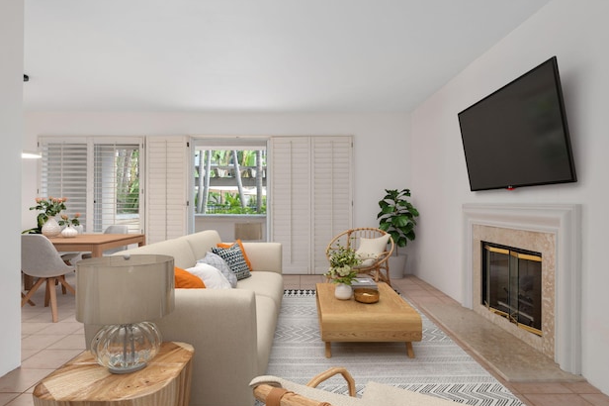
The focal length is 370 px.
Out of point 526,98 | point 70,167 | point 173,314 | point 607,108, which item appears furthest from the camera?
point 70,167

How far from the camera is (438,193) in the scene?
492cm

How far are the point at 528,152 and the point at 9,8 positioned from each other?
151 inches

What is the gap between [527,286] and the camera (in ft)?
10.1

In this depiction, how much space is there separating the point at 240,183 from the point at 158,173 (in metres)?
3.12

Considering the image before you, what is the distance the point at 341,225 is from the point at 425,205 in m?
1.33

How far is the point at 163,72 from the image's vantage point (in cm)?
420

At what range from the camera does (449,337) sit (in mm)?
3183

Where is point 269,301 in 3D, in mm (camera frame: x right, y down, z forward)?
(-278, 779, 2936)

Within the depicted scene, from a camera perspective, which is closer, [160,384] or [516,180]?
[160,384]

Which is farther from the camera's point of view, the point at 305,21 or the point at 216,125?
the point at 216,125

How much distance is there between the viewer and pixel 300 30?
3169 millimetres

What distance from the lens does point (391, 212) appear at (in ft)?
18.6

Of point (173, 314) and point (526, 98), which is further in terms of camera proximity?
point (526, 98)

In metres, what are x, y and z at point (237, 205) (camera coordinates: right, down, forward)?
(-1.61, 0.06, 8.92)

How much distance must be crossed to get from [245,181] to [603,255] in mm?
7543

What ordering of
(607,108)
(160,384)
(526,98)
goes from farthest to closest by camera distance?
(526,98) → (607,108) → (160,384)

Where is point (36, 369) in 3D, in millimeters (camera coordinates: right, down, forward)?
(-1871, 1161, 2565)

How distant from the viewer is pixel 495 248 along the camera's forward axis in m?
3.56

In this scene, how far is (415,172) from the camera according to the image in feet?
19.2

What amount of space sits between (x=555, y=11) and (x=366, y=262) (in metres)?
3.19

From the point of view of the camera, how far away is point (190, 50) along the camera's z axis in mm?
3581

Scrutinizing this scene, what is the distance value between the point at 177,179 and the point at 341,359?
4.22 meters
